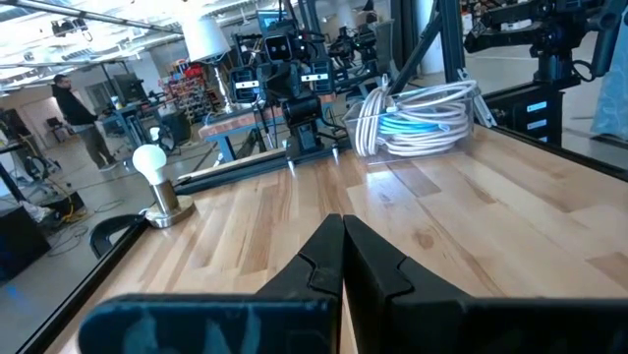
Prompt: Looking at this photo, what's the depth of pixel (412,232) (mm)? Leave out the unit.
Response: 368

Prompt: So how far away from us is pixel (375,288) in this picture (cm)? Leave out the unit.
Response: 6.7

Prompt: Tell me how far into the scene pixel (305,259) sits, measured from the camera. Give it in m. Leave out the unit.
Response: 0.073

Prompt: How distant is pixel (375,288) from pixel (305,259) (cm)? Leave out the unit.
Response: 1.7

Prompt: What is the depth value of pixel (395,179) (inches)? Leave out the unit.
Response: 19.6

